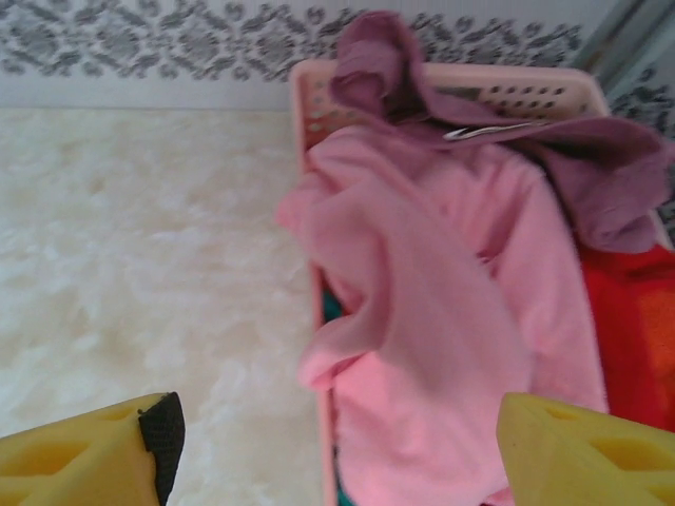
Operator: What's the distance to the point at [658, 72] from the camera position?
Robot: Approximately 32.0cm
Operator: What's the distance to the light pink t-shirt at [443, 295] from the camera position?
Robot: Approximately 17.1cm
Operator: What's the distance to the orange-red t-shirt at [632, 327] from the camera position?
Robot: Approximately 18.6cm
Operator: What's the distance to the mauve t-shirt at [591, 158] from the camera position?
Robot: Approximately 20.4cm
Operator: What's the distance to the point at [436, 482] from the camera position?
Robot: Approximately 17.0cm
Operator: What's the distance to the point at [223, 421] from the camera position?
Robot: Approximately 27.9cm
